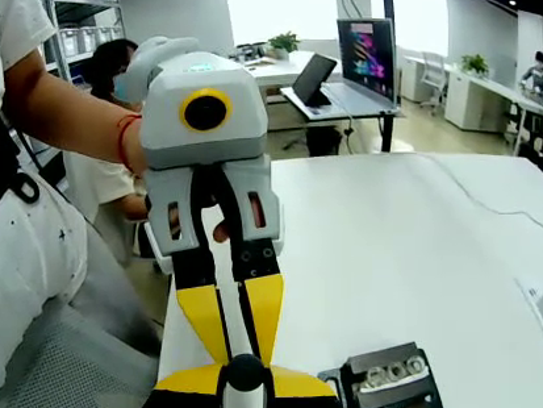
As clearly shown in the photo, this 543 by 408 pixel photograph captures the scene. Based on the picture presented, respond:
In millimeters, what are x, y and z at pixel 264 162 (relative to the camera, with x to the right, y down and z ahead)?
(-4, -28, 188)

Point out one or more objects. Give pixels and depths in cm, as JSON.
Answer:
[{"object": "stopper", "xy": [243, 373], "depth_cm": 10.6}]

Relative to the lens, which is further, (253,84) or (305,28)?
(305,28)

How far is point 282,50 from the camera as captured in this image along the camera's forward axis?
278.1 cm

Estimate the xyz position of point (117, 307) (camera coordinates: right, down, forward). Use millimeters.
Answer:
(-199, 133, 306)

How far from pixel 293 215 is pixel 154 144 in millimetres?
369

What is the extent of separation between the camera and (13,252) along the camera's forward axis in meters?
0.14

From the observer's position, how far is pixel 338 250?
0.42 m

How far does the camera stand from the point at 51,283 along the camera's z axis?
0.19 metres

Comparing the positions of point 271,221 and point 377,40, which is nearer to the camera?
point 271,221

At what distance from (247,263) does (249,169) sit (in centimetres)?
6.6

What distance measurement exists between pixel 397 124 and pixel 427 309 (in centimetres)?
304.9

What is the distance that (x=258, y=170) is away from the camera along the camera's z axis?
7.20 inches

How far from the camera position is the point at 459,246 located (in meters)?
0.41

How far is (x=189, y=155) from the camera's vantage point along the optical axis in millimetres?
166

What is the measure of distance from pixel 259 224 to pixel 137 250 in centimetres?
106.6

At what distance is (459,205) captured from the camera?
0.50m

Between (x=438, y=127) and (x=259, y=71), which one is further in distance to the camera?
(x=438, y=127)
